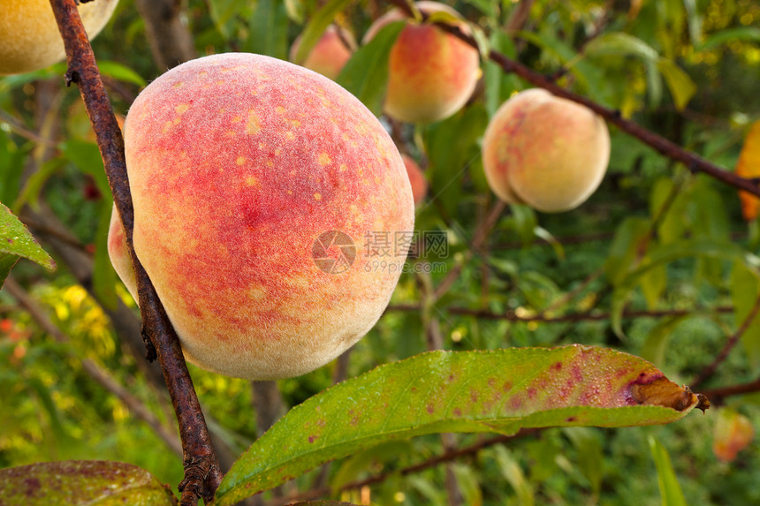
What would you say the width of the large ripe peach at (262, 212) is?
Answer: about 73 mm
